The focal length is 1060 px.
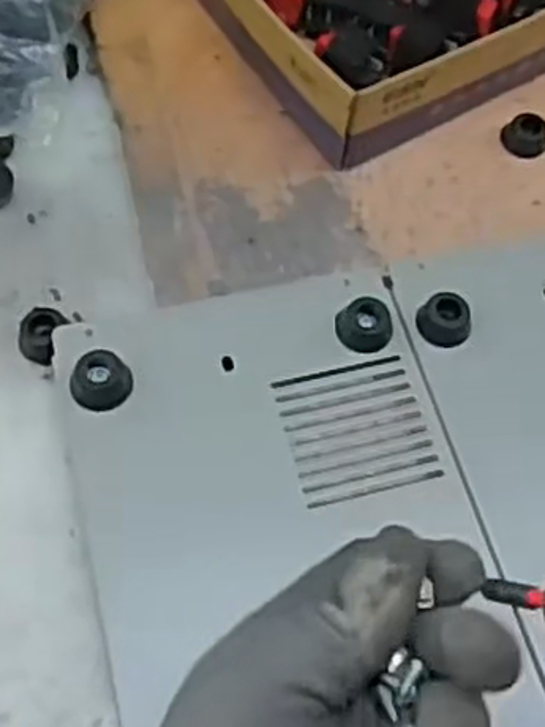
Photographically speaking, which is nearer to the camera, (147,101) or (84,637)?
(84,637)

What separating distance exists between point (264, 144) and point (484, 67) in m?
0.119

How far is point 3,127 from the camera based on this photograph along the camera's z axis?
1.662 feet

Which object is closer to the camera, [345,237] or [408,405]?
[408,405]

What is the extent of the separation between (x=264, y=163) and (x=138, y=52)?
97 millimetres

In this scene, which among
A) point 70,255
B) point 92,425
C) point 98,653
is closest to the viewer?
point 98,653

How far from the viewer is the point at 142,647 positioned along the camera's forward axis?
1.346 ft

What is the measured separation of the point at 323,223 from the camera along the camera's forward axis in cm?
51.6

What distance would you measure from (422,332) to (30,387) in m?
0.174

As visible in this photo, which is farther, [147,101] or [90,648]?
[147,101]

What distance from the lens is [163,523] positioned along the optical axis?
43.5 cm

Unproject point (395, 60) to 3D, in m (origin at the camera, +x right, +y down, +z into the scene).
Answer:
(0.063, -0.154, 0.524)

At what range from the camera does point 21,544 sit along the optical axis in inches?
17.22

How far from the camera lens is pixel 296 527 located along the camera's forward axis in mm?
431

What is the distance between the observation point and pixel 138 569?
42.7 centimetres

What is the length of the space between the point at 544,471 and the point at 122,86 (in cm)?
28.8

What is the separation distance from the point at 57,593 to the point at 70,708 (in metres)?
0.043

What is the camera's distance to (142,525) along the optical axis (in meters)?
0.434

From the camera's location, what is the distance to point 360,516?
0.436 meters

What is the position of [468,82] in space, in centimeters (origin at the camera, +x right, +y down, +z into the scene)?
(10.0, -14.2, 52.4)

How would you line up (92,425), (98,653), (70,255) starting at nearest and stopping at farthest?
(98,653) → (92,425) → (70,255)

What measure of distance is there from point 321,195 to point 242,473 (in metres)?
0.157

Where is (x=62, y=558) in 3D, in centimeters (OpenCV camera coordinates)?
(-8.3, 7.7, 43.3)
